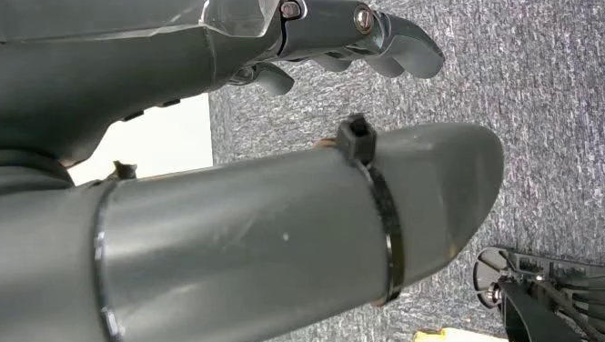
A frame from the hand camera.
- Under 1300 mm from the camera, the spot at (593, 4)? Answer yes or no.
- Yes.
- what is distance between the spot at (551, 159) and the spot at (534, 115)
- 76 mm.
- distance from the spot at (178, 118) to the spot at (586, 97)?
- 1137 mm.
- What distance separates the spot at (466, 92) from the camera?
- 688 mm.
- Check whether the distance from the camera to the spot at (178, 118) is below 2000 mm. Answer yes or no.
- Yes.
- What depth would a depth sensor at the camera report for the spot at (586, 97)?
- 549 mm.
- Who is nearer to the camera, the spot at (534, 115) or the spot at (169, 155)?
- The spot at (534, 115).
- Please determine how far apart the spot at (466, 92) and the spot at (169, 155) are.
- 943 mm.
